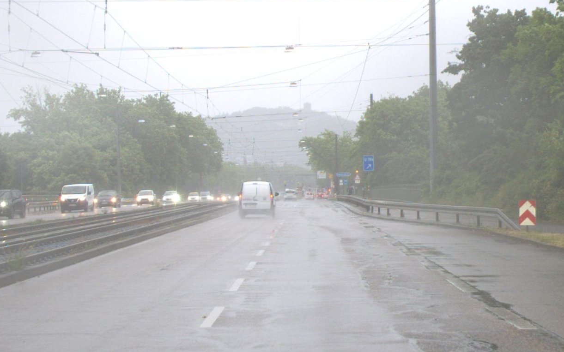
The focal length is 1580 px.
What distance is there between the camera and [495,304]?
20425 mm

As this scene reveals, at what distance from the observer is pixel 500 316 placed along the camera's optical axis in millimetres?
18700

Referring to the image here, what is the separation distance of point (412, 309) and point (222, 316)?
2.52 meters

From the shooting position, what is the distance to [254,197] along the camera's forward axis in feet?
249

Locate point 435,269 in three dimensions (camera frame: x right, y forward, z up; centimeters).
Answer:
(280, 2879, -169)

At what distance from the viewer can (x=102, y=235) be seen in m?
35.6

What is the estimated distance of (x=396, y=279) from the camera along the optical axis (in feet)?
84.7

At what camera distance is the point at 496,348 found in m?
14.8

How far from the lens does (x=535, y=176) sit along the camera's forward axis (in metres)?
64.4

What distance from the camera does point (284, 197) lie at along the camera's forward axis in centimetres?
7598

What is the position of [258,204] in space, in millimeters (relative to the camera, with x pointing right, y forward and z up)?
(-1107, 75905, -1346)

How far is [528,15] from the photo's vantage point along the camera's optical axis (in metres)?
79.0

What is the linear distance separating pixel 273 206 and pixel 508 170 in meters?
11.5

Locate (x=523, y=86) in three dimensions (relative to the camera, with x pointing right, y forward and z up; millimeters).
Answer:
(12080, 79140, 4469)
